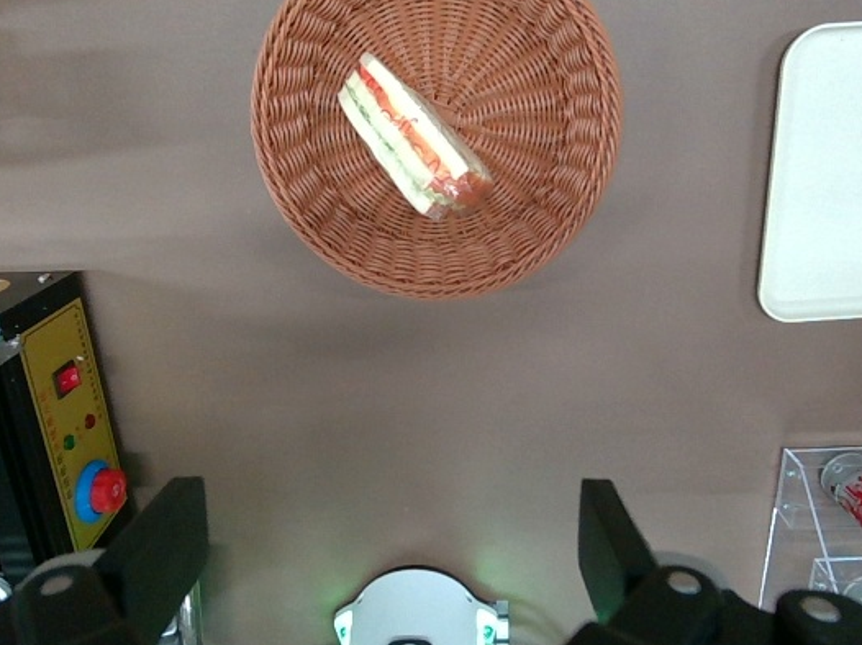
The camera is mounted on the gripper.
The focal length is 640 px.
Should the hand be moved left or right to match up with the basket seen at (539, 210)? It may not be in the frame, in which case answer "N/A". right
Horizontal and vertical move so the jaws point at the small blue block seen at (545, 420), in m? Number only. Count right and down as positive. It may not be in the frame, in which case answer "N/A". N/A
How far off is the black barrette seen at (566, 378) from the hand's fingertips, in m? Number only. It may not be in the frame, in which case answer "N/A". N/A
